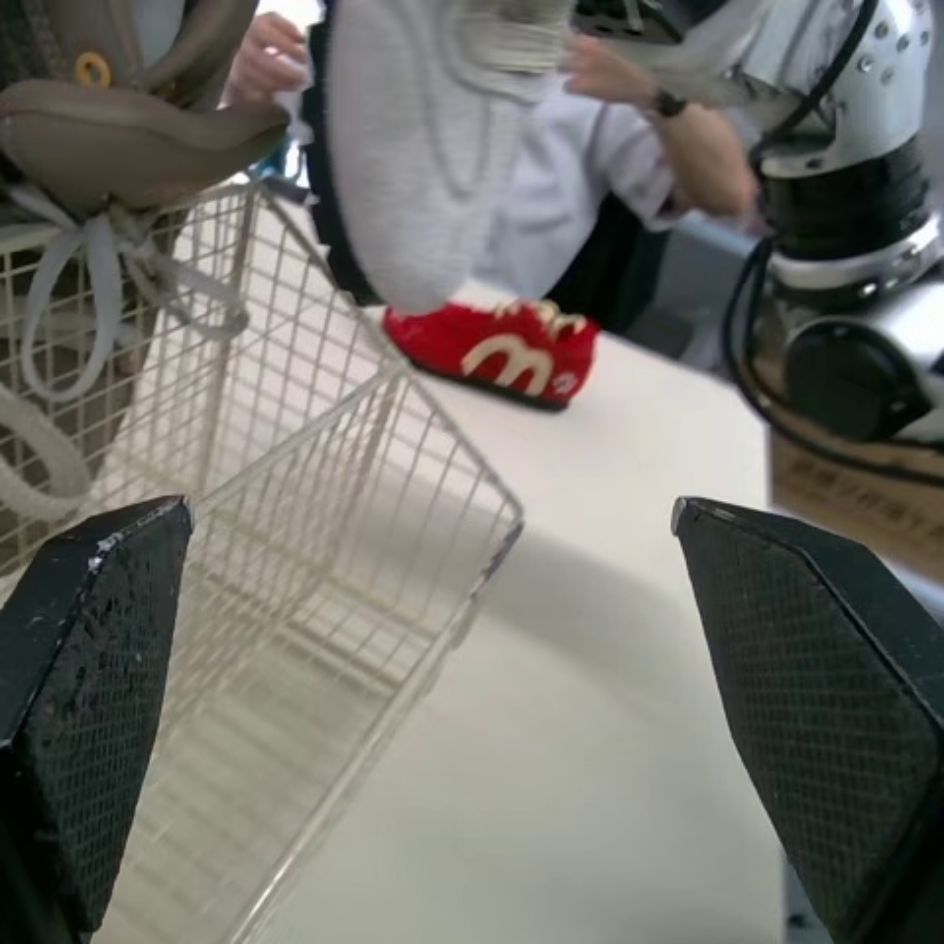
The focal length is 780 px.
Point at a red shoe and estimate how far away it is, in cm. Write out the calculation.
Location: (528, 353)
Endpoints: (474, 385), (498, 308)
Size in the image = sqrt((498 - 474)^2 + (385 - 308)^2) = 81 px
Actual size ≈ 6.0 cm
Distance from the camera = focal length * actual size / size in the image = 780 * 6.0 / 81 = 57.8 cm
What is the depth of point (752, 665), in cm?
8.1
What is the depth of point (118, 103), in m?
0.173
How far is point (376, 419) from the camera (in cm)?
29.5
